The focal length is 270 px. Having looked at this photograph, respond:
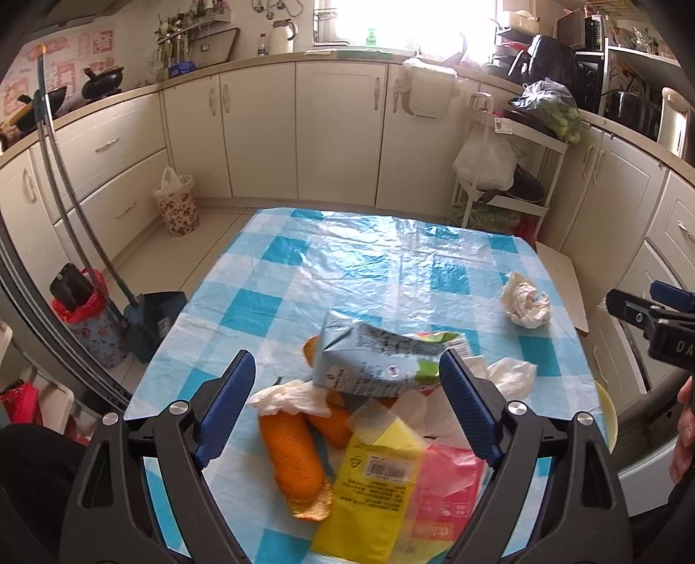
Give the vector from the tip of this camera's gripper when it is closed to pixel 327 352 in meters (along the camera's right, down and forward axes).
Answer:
(-0.012, 0.011, 0.039)

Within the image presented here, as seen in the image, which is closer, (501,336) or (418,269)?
(501,336)

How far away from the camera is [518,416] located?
0.205ft

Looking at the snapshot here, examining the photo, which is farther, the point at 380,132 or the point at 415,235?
the point at 380,132

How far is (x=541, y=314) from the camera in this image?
237 mm

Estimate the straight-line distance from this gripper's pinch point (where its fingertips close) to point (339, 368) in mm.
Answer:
46

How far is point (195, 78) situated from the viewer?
32.28 inches

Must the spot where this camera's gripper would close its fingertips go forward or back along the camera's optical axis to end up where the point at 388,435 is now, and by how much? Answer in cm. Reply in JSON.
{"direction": "forward", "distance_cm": 2.2}

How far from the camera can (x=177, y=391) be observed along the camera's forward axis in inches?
7.71

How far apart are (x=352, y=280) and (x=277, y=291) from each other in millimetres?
89

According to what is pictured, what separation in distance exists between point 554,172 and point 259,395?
114.3 cm

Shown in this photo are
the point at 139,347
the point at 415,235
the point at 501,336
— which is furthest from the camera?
the point at 139,347

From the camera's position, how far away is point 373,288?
1.033 ft

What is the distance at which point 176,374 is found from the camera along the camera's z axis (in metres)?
0.208

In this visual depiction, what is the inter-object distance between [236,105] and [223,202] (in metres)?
0.544

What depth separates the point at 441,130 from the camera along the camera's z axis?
0.891m

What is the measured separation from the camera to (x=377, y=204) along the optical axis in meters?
1.189

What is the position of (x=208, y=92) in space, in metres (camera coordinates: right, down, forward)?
(-0.630, -0.872, 0.875)

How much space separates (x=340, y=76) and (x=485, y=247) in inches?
35.34

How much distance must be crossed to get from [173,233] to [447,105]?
4.361 ft

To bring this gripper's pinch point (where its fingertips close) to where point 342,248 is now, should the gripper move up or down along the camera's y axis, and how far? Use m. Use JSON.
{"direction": "up", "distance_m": 0.081}

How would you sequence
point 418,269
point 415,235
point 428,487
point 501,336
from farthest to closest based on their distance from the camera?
point 415,235 → point 418,269 → point 501,336 → point 428,487

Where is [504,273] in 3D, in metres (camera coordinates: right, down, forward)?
(0.232, -0.012, 0.343)

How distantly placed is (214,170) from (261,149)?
0.303 metres

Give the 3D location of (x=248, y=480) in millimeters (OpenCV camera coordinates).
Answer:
(-73, 149, 150)

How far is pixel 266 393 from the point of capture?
0.570ft

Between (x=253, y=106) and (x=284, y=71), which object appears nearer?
(x=284, y=71)
